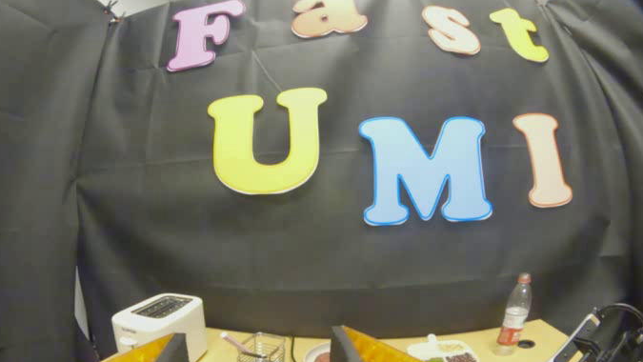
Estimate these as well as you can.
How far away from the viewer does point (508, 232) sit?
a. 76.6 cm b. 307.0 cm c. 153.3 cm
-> a.
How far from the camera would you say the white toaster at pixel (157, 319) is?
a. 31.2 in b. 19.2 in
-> b.
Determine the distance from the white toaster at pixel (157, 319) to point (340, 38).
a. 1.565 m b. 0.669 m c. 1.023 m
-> c.
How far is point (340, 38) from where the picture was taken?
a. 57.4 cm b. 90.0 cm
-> b.
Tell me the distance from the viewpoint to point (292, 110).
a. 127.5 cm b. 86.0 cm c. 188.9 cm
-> b.
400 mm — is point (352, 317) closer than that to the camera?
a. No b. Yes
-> a.
